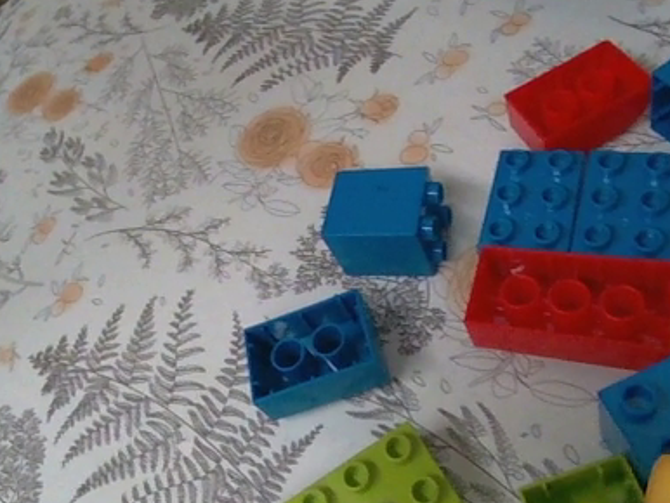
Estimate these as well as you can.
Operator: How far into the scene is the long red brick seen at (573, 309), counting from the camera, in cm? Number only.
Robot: 23.1
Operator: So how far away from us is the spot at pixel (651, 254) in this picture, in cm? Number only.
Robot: 22.4
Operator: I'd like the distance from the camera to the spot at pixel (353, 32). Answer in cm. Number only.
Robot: 37.3
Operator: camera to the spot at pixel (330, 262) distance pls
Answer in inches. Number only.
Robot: 11.6
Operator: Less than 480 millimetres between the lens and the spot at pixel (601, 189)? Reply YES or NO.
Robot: YES
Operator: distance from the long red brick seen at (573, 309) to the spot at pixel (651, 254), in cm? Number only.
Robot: 3.0
